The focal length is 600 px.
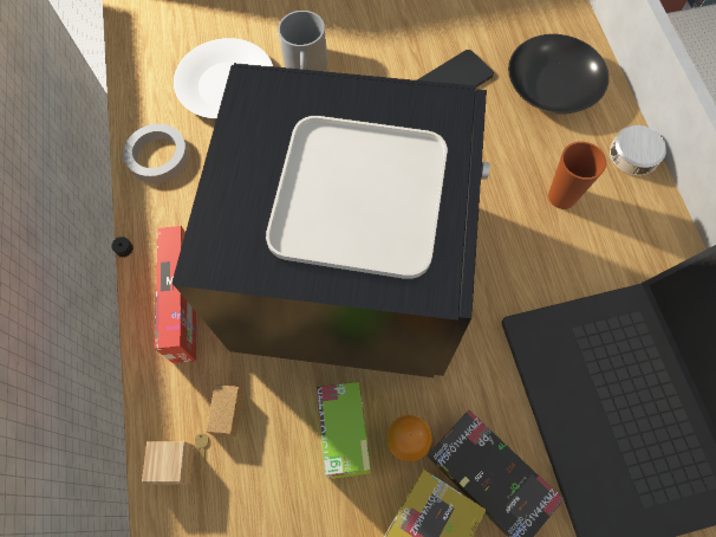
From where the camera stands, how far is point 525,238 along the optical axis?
993mm

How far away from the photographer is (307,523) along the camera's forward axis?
32.78 inches

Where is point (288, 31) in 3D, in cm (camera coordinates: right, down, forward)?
(-12.7, -43.6, 110.7)

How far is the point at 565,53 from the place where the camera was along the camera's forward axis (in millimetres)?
1120

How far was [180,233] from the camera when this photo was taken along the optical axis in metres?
0.92

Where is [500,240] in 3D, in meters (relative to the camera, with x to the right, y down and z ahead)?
(0.235, -0.046, 0.992)

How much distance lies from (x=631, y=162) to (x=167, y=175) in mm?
787

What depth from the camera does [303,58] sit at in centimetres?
105.2

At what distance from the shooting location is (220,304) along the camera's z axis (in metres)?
0.71

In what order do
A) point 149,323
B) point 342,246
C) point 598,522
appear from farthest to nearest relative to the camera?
point 149,323 > point 598,522 > point 342,246

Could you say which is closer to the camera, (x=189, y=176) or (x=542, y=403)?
(x=542, y=403)

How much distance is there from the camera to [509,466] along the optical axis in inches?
32.34

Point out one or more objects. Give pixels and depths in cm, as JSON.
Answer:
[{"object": "tray", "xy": [359, 196], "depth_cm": 70.3}, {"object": "mug", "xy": [303, 33], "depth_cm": 112.8}, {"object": "cube", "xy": [168, 463], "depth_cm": 81.7}, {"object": "box", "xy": [171, 304], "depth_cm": 87.1}]

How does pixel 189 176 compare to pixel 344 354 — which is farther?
pixel 189 176

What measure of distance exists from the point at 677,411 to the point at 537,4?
2.632 feet

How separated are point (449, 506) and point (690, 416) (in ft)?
1.26

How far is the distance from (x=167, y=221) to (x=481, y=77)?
622 millimetres

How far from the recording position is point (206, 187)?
716 millimetres
